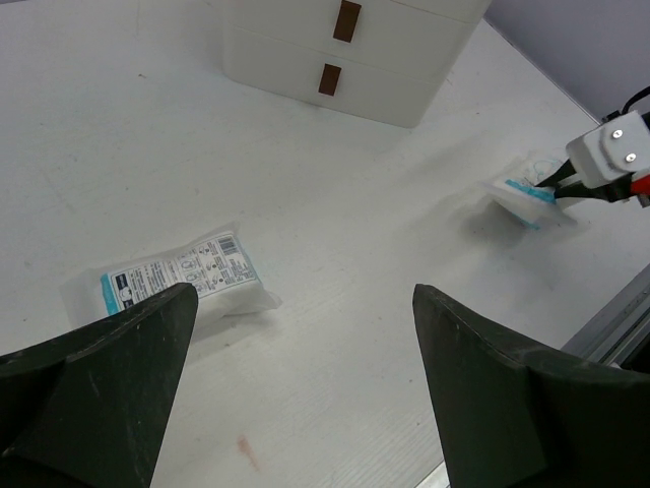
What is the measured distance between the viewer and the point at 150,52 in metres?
0.50

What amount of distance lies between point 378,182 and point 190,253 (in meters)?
0.24

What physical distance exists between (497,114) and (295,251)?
392mm

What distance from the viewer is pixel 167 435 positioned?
0.32m

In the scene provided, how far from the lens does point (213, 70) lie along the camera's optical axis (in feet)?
1.67

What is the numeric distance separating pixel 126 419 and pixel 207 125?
0.42 m

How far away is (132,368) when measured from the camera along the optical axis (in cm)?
10.1

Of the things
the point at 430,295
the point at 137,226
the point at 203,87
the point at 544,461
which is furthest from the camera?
the point at 203,87

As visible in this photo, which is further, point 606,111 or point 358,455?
point 606,111

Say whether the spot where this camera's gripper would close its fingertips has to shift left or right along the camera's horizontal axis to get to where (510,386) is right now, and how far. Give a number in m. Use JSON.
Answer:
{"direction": "right", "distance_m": 0.041}

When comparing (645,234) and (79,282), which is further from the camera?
(645,234)

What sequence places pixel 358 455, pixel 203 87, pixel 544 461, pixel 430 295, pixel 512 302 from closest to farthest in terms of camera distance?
pixel 544 461
pixel 430 295
pixel 358 455
pixel 512 302
pixel 203 87

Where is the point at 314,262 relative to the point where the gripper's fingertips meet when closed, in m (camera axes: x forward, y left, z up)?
(0.264, -0.002, 0.001)

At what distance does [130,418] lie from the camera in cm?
10.0

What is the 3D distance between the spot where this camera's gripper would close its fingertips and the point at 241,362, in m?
0.23

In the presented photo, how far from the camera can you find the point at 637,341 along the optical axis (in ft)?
1.48

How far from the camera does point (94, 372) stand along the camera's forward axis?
8.5cm

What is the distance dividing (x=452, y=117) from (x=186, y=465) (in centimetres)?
52.7

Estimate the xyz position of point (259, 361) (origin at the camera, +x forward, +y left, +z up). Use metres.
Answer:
(0.358, 0.052, -0.102)

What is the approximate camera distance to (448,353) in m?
0.11

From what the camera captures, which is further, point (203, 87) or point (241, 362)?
point (203, 87)

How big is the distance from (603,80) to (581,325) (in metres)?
0.45

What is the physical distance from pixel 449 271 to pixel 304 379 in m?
0.20

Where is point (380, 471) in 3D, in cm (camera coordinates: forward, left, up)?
(33.8, -5.4, -19.0)

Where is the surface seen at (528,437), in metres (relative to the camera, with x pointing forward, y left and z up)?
(0.067, -0.036, -0.032)

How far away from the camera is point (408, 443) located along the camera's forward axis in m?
0.35

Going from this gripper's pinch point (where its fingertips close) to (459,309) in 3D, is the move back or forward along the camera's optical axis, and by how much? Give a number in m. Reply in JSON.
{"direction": "back", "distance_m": 0.037}
